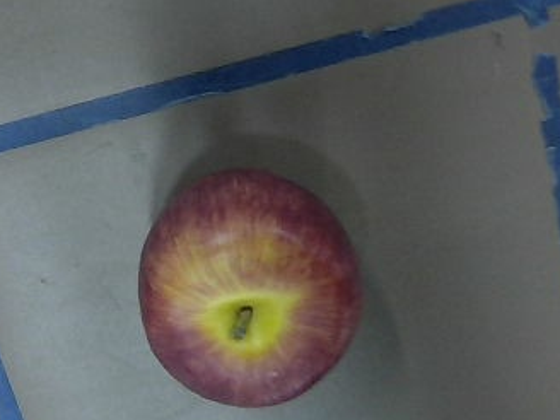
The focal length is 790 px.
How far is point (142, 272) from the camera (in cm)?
25.9
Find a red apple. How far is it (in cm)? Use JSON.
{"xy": [251, 299], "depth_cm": 24.9}
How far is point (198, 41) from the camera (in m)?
0.291
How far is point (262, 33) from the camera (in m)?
0.292
